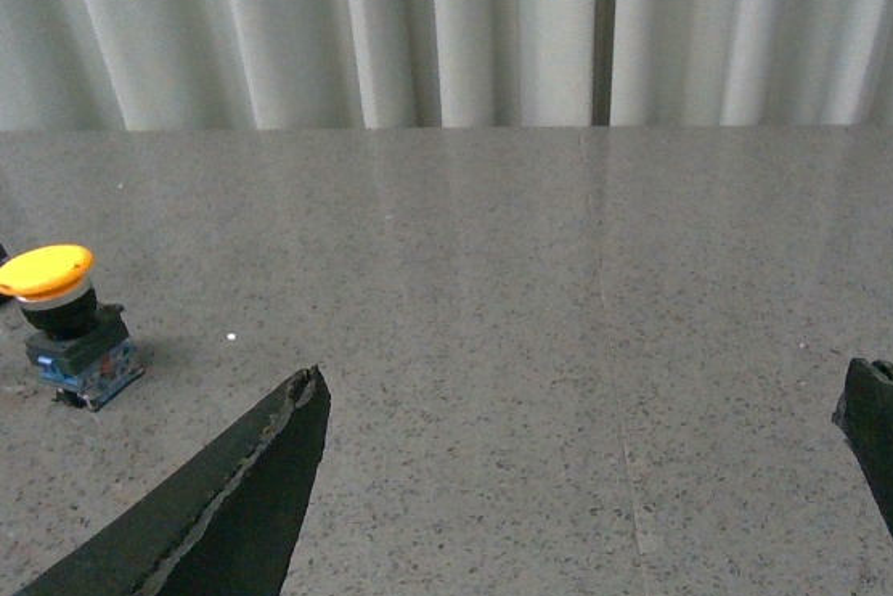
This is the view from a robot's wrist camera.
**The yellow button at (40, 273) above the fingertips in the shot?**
Yes.

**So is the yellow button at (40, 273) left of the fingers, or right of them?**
Easy: left.

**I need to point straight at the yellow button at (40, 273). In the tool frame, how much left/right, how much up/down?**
It's 8.9 in to the left and 3.5 in down in the gripper's frame.

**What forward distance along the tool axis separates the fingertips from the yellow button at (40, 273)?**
The yellow button at (40, 273): 6.6 in.

